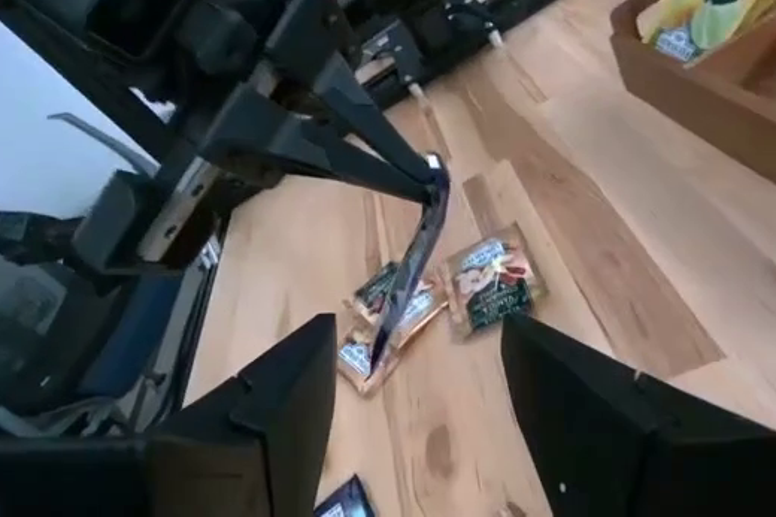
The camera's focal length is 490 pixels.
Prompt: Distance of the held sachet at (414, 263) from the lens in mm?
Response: 176 mm

